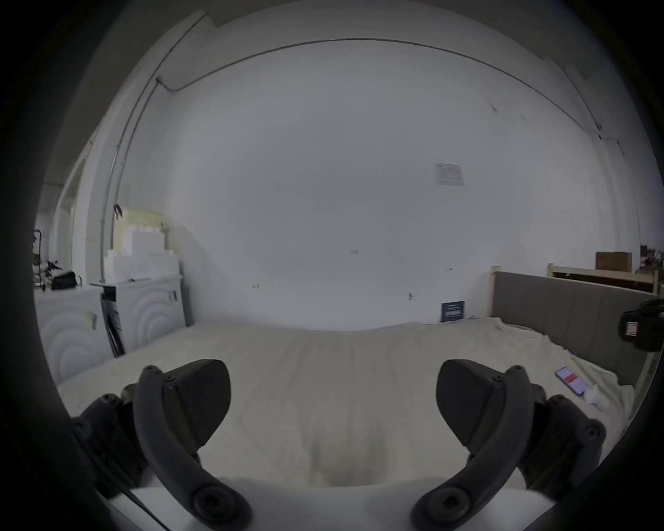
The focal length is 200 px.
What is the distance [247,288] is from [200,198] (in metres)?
0.81

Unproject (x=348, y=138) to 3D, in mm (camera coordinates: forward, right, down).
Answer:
(1115, 105, -845)

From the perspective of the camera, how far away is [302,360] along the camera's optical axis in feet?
2.47

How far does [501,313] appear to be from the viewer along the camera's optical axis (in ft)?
2.84

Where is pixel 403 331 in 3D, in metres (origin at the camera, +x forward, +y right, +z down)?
(1.005, 0.393, 0.364)

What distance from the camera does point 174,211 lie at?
1.25 metres

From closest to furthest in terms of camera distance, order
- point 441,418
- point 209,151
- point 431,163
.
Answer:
1. point 441,418
2. point 431,163
3. point 209,151

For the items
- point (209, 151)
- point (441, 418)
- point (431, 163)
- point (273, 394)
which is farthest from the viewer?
point (209, 151)

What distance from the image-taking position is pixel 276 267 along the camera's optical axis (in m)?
1.20

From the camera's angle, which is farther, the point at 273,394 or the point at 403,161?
the point at 403,161

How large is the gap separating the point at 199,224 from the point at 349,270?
1152mm

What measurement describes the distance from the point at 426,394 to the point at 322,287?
0.83 m

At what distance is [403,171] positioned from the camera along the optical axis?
1105 mm

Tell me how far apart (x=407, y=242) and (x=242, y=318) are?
119.5cm

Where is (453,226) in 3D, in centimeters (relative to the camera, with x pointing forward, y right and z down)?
(109.6, 77.6, -25.7)

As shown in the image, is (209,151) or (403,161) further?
(209,151)

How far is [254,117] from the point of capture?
1.15 m

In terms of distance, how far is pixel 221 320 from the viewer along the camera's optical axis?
48.09 inches

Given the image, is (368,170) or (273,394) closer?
(273,394)

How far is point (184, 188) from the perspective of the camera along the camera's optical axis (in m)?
1.24

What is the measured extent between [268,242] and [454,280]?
1.22 meters

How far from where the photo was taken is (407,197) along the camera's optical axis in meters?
1.11

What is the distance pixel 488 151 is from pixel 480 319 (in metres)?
1.26
